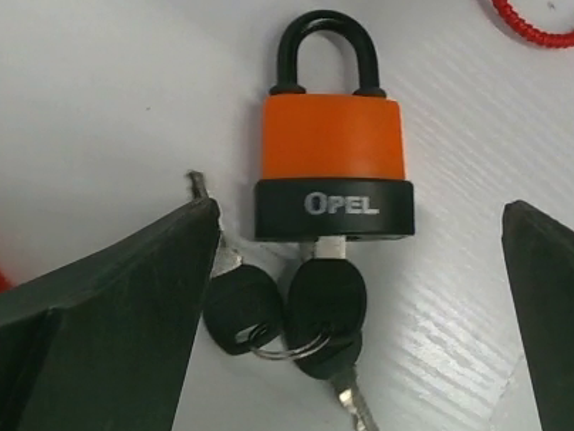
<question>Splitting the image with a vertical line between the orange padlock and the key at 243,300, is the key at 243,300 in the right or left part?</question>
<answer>Left.</answer>
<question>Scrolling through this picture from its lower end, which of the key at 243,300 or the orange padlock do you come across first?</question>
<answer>The key.</answer>
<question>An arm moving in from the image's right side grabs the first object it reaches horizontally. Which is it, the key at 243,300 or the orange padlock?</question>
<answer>The orange padlock.</answer>
